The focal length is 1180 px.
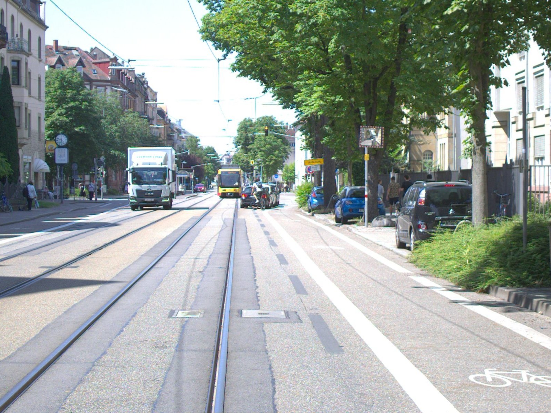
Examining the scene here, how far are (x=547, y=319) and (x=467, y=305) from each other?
5.80 feet

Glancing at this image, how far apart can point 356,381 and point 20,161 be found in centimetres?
5259

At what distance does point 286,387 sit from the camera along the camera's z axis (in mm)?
8958

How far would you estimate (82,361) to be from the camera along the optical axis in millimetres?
10208

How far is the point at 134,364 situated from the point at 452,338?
3.90 m

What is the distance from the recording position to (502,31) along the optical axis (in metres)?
25.4

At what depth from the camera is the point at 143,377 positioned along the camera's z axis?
937 centimetres

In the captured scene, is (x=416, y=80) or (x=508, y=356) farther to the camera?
(x=416, y=80)

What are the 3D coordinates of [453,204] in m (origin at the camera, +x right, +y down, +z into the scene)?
(3.99, -0.04, 26.48)

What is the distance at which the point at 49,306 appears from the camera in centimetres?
1452

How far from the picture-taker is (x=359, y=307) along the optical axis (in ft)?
49.3

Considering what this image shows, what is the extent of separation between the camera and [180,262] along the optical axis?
2257cm

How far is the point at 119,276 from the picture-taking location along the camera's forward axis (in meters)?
19.0

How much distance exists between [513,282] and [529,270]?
38 centimetres

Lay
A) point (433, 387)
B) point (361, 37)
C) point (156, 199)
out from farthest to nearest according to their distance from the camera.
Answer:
point (156, 199), point (361, 37), point (433, 387)

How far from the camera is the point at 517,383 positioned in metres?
9.52

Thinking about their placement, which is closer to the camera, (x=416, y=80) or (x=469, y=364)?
(x=469, y=364)

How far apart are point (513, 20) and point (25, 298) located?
11403mm

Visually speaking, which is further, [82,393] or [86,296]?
[86,296]

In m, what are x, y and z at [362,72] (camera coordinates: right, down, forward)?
(3.01, -4.60, 40.77)

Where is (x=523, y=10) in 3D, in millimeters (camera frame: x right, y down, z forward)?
(5191, -4081, 24800)

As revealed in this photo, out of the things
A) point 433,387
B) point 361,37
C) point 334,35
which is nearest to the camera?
point 433,387

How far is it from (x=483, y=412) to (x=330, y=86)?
135 ft
